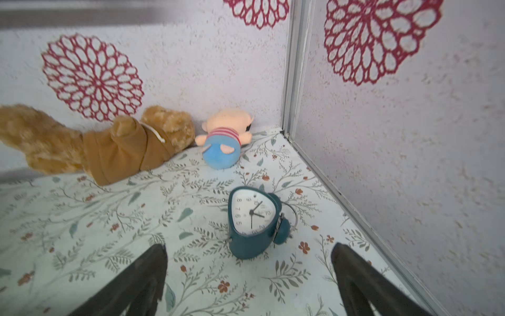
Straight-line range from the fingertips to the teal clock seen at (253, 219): 167mm.
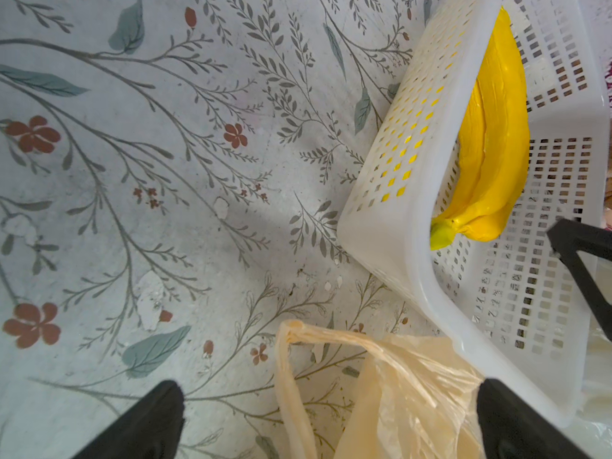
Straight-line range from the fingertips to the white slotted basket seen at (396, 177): 109mm.
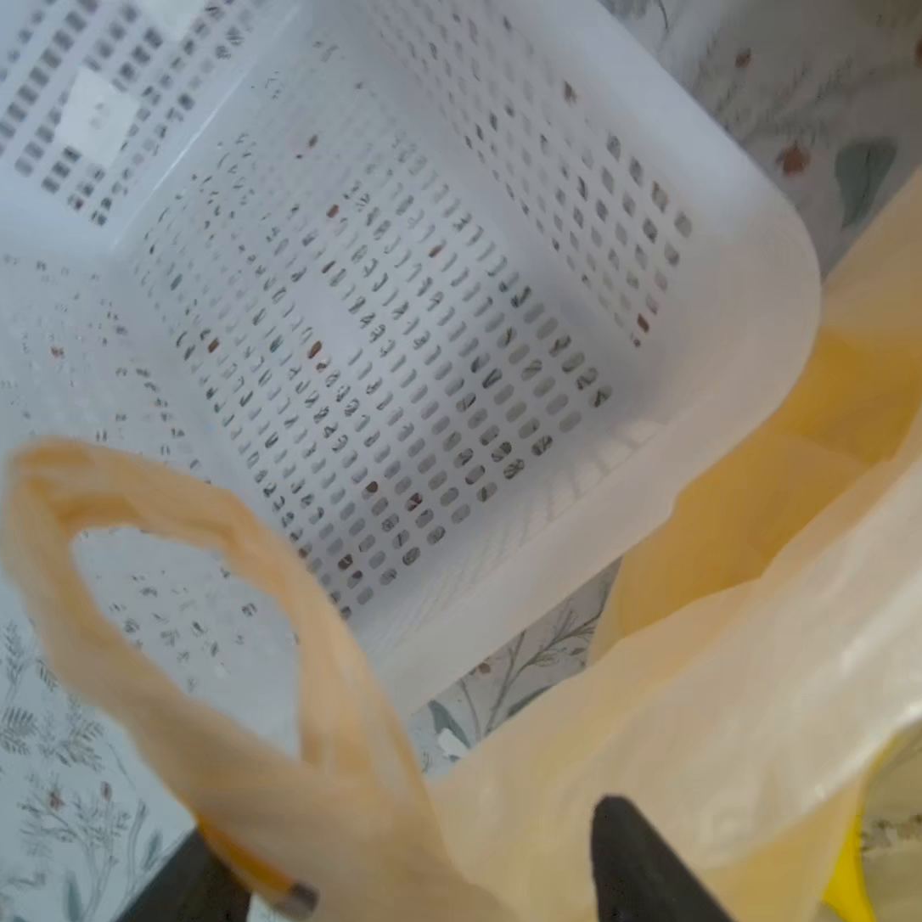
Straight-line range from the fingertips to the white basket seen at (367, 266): 255mm.
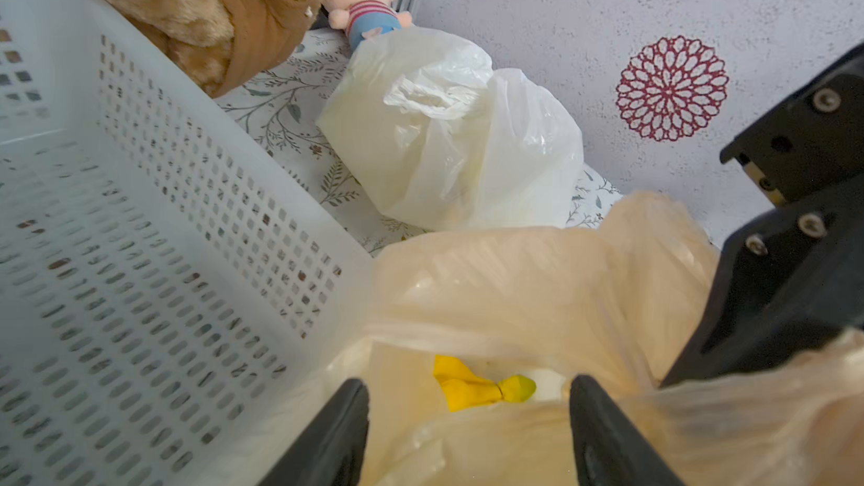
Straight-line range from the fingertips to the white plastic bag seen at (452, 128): 263mm.
